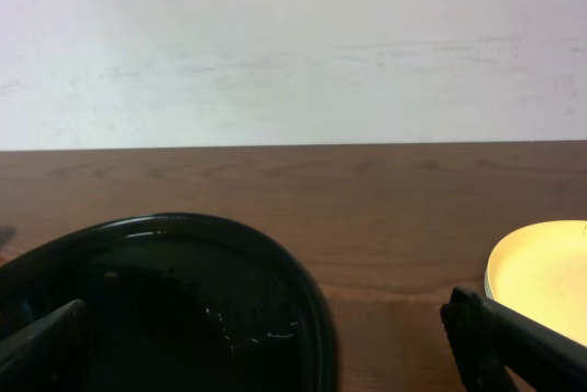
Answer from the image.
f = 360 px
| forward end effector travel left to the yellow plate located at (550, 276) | 0.181 m. |
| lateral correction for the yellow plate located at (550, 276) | Right. |
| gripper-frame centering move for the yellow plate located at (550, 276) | Right: 0.254 m and down: 0.125 m. |
